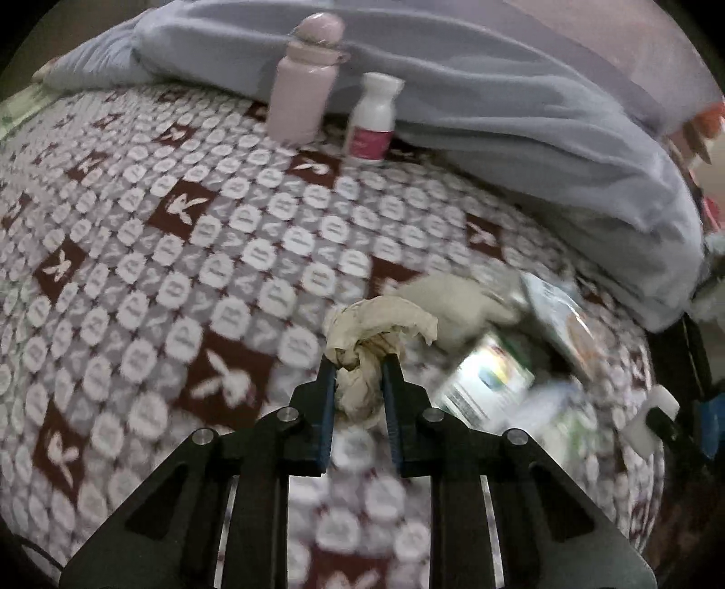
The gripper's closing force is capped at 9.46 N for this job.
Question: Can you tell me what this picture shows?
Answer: A black two-fingered gripper holds a crumpled beige wad over a patterned bedspread, with crumpled wrappers to the right and two bottles in front of heaped grey-blue bedding.

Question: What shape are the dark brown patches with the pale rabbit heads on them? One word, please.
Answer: Square

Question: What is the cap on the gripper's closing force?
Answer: 9.46 N

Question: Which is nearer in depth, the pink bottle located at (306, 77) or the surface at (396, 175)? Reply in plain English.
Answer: The pink bottle located at (306, 77) is closer.

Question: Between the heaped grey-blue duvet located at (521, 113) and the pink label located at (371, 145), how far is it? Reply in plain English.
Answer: My estimate is 17.6 cm.

